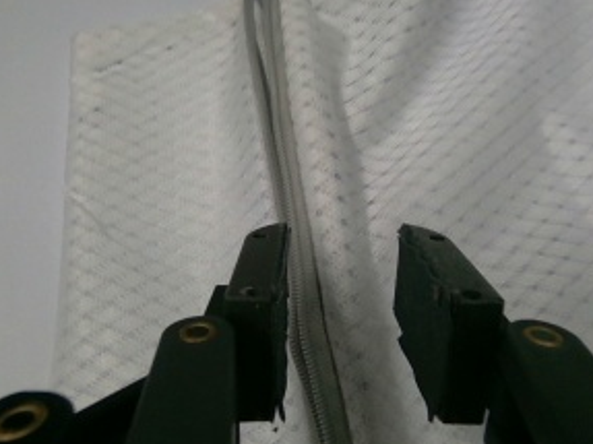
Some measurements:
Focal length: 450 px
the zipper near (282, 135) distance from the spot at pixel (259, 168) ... 14 mm
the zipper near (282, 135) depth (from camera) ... 146 mm
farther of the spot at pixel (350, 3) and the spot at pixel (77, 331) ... the spot at pixel (350, 3)
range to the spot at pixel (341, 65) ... 160 mm
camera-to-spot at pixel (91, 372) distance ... 132 mm
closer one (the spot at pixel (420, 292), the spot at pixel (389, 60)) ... the spot at pixel (420, 292)
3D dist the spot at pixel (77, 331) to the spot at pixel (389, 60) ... 137 mm
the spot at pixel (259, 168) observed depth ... 152 mm
